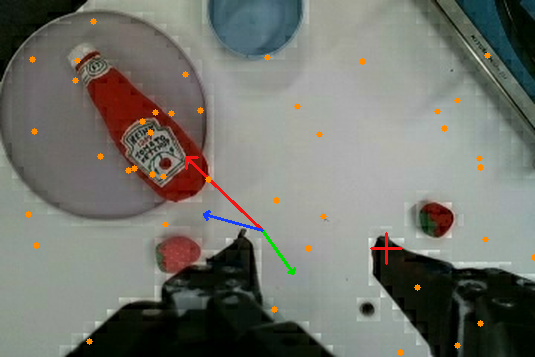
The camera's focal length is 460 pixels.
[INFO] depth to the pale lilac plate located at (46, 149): 54 cm.
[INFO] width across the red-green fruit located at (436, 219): 4 cm.
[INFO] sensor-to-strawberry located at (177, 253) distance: 54 cm.
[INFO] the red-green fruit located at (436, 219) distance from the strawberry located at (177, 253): 32 cm.
